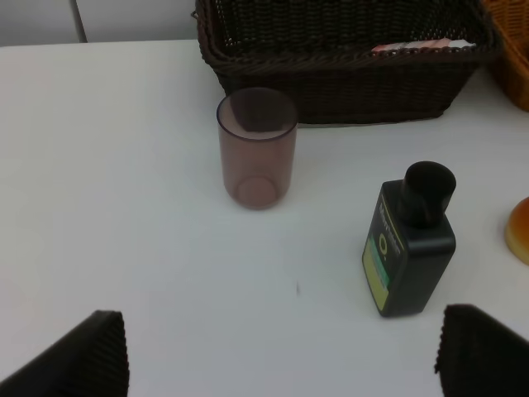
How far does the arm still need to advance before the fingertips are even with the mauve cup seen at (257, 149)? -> 11.3 inches.
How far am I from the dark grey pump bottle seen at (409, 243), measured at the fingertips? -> 8.9 inches.
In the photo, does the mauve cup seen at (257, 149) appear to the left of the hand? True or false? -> True.
